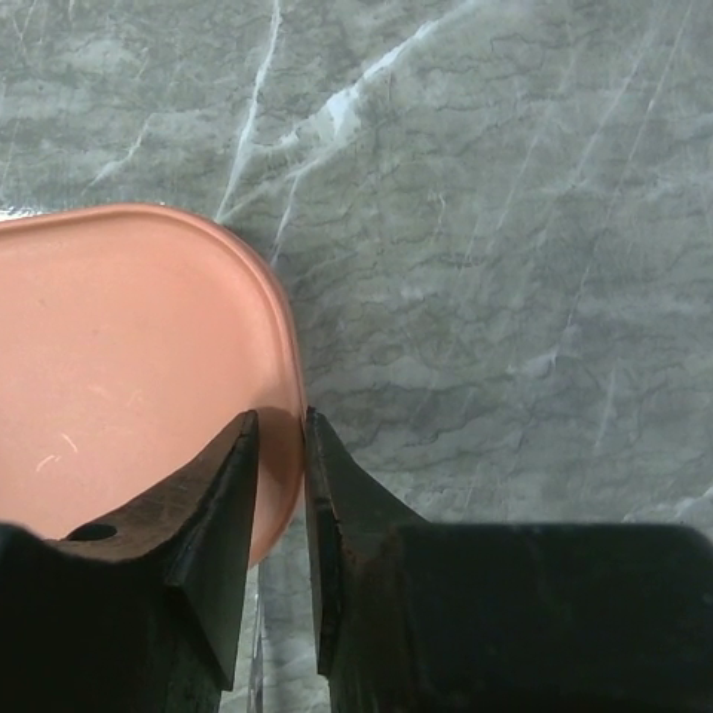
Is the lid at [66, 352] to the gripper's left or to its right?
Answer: Left.
